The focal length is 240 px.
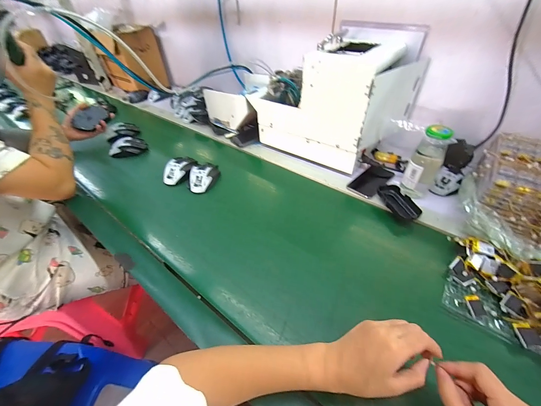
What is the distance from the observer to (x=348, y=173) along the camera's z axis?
638 mm

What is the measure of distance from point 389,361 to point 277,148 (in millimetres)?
618

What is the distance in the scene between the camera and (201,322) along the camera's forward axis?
0.381 m

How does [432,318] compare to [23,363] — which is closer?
[432,318]

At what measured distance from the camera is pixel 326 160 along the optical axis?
66.4cm

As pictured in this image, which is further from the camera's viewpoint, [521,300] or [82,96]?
[82,96]

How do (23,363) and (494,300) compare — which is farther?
(23,363)

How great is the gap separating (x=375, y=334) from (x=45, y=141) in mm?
807

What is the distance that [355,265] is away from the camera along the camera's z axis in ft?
1.438

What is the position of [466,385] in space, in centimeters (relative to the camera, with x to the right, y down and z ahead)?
(20.6, 19.1, 24.9)

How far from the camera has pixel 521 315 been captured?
14.05 inches

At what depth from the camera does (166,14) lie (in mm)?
1088

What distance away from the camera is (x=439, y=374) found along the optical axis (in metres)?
0.259

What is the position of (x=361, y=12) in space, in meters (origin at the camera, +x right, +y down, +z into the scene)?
(0.245, -0.511, 0.637)

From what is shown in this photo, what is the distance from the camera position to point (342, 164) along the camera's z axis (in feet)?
2.088

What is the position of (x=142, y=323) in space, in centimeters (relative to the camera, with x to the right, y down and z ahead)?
(-58.5, 54.9, 108.0)

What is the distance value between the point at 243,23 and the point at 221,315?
3.163 feet

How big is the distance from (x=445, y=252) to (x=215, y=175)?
0.560 m

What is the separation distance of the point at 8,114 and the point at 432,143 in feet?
6.305

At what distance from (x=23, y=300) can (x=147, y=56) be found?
1209 mm

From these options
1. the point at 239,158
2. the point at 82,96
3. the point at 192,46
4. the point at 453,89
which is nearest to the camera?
the point at 453,89

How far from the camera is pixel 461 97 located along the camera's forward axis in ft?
1.903

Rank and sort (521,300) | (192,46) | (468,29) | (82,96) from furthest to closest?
(82,96) → (192,46) → (468,29) → (521,300)
